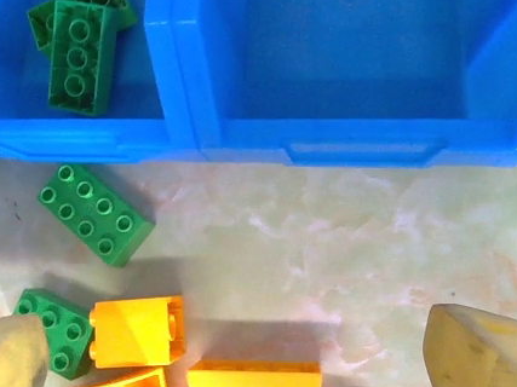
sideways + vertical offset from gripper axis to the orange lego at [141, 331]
The sideways and vertical offset from the gripper's axis to the orange lego at [141, 331] is 44 millimetres left and 108 millimetres down.
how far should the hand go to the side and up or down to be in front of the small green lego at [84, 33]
87 millimetres left and 17 millimetres up.
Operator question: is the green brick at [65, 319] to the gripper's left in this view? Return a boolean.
True
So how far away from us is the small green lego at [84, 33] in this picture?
281 millimetres or so.
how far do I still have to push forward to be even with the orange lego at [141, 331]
104 millimetres along the approach axis.
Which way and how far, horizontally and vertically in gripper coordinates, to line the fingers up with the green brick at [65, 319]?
It's 88 millimetres left and 118 millimetres down in the gripper's frame.
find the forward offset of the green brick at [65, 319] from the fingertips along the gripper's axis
Close to 122 millimetres.
